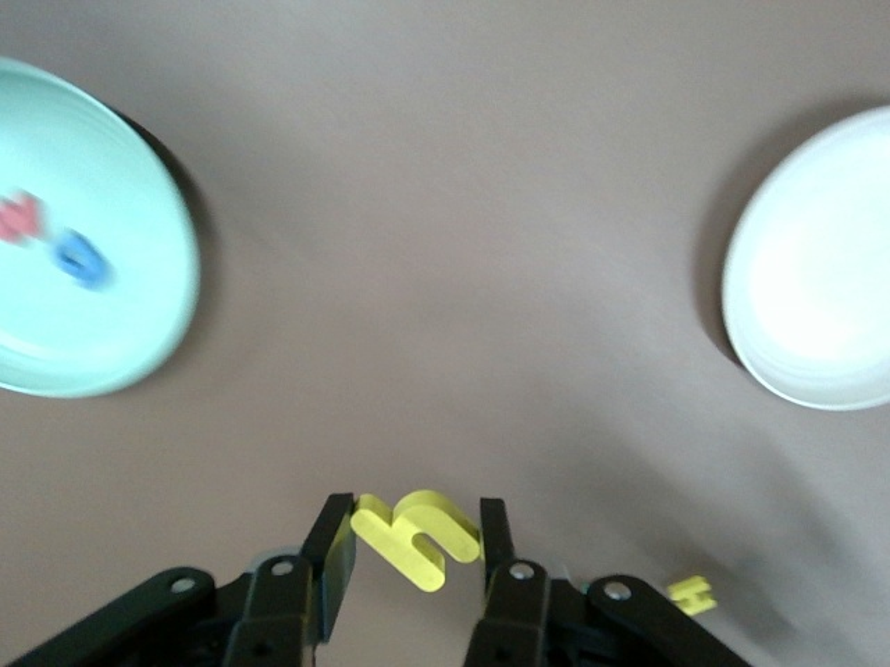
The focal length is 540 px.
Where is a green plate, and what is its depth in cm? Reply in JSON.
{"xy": [125, 278], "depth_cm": 34.8}
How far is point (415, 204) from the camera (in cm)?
34.6
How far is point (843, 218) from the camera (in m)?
0.36
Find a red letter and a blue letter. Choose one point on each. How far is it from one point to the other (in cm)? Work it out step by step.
Red letter: pixel (21, 218), depth ≈ 32.9 cm
Blue letter: pixel (84, 261), depth ≈ 33.9 cm
Offset across the image ≈ 4.0 cm
Depth offset = 33.9 − 32.9 = 1.0 cm
Total distance = √(offset across the image² + depth offset²) = √(4.0² + 1.0²) = 4.1 cm
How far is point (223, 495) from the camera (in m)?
0.41
